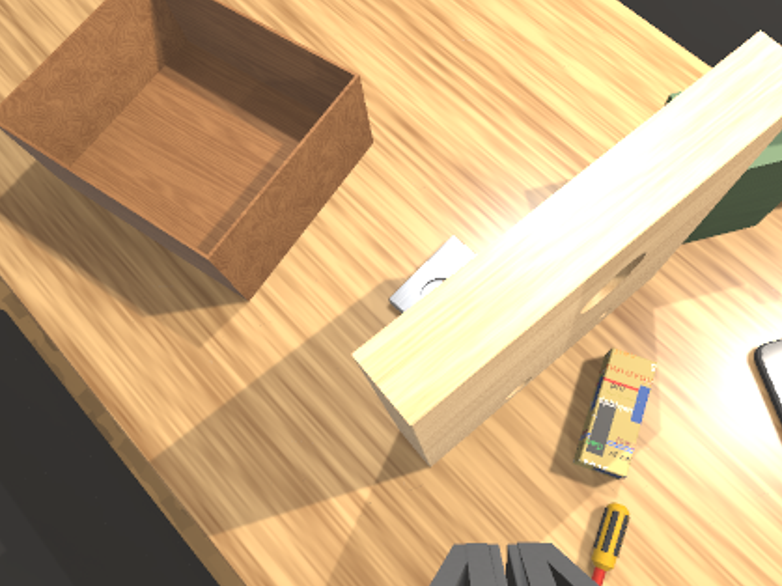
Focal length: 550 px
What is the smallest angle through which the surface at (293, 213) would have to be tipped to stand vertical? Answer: 0°
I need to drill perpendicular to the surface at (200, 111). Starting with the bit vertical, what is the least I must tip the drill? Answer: 0°
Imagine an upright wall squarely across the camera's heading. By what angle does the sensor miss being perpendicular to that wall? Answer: 23°
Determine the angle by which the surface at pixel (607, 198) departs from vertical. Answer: 90°
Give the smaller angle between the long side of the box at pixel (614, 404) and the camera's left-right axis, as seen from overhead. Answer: 68°
